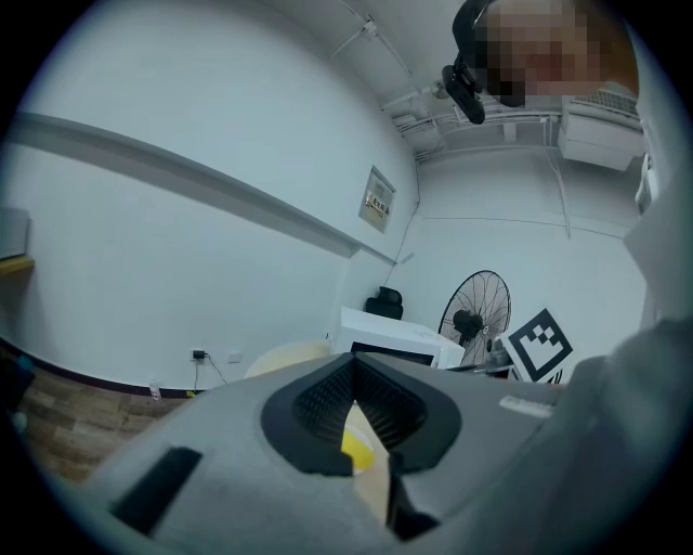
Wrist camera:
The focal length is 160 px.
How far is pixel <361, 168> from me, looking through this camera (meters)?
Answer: 1.27
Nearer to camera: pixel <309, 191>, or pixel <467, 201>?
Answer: pixel <309, 191>
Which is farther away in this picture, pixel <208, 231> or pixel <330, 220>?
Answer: pixel <330, 220>
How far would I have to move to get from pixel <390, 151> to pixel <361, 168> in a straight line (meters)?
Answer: 0.60
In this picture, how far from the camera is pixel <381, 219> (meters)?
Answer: 1.60
